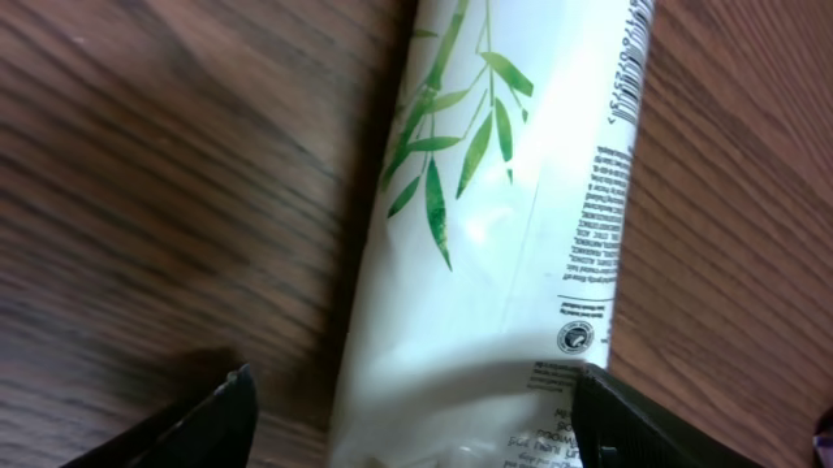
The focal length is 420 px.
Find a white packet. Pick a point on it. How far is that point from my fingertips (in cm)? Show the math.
Where the fingertips would meet: pixel (411, 386), depth ~ 9.5 cm
White packet: pixel (484, 304), depth ~ 8.6 cm
Forward = object depth - fingertip depth = 8.6 - 9.5 = -0.9 cm
Right of the fingertips ~ 1.5 cm
Down from the fingertips ~ -2.0 cm
Straight-line distance = sqrt(forward**2 + right**2 + down**2) = sqrt((-0.9)**2 + 1.5**2 + (-2.0)**2) = 2.7 cm
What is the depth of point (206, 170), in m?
0.10
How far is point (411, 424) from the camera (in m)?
0.09
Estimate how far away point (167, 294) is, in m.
0.10
